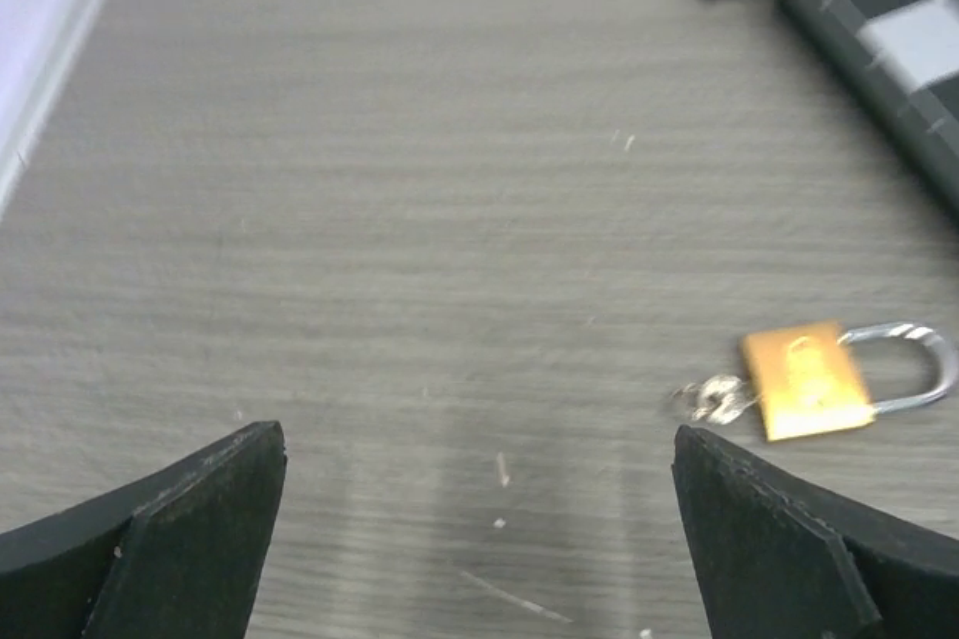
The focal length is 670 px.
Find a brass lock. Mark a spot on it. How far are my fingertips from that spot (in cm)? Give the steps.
Where the fingertips would meet: pixel (476, 442), depth ≈ 14.9 cm
Brass lock: pixel (814, 397), depth ≈ 20.8 cm
Ahead = object depth − fingertip depth = 20.8 − 14.9 = 5.9 cm
Right of the fingertips ≈ 10.5 cm
Down from the fingertips ≈ -0.7 cm
Total distance = √(ahead² + right² + down²) = √(5.9² + 10.5² + (-0.7)²) = 12.1 cm
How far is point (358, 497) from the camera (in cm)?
22.6
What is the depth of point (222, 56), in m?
0.329
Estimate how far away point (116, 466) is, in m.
0.242
